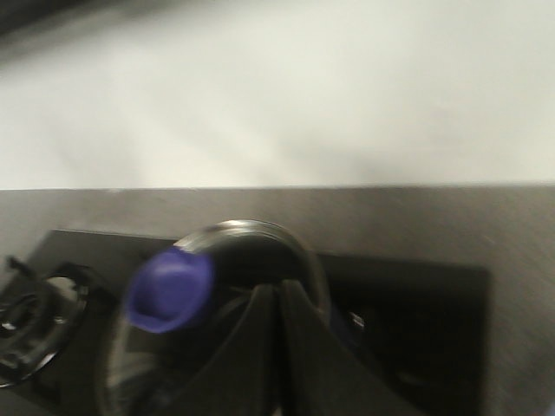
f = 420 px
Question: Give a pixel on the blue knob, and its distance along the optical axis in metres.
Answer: column 170, row 290, 0.270 m

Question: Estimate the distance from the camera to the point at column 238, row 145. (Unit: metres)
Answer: 0.547

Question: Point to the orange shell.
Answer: orange shell not found

